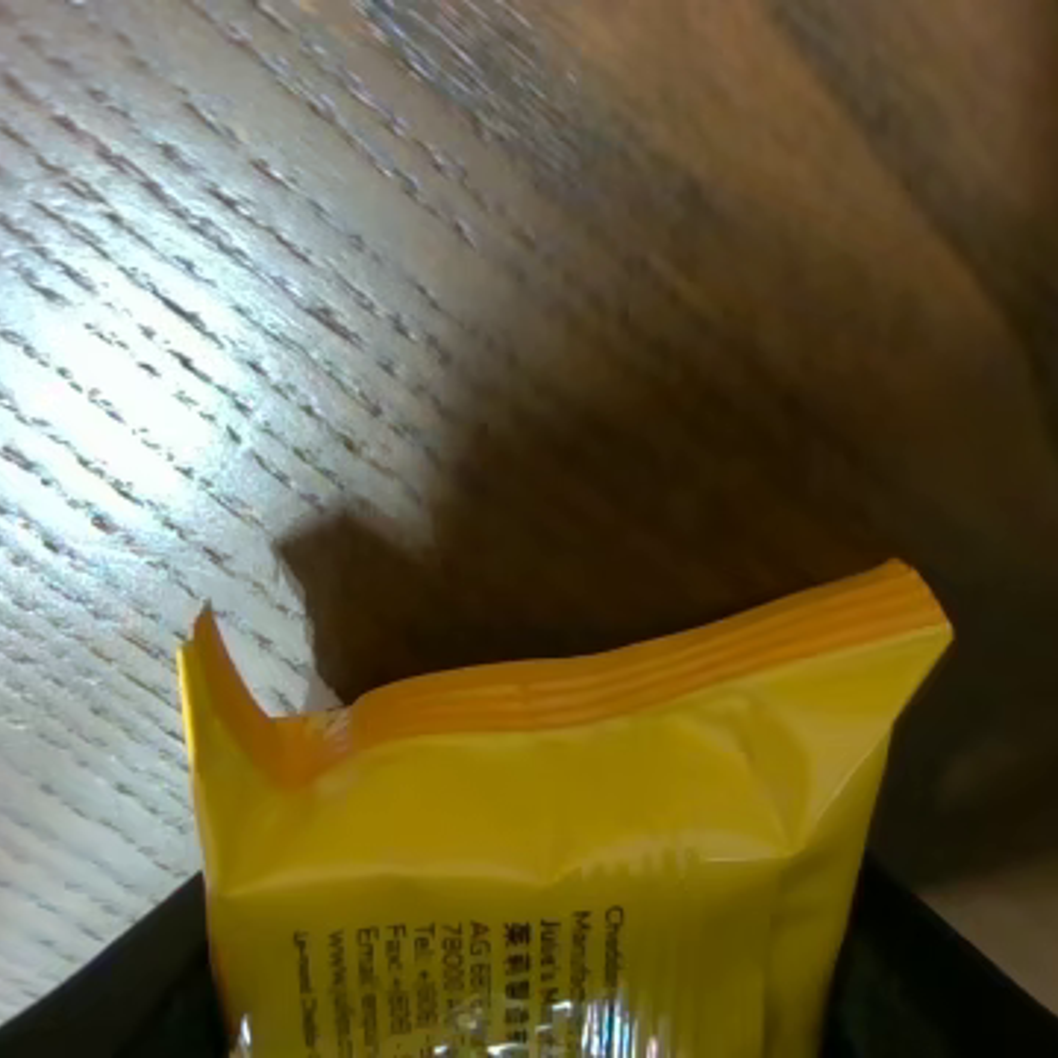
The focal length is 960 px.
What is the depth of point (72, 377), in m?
0.079
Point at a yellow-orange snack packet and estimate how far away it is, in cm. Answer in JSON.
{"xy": [530, 850], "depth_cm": 6.6}
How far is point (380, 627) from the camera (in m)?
0.087
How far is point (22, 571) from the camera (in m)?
0.087
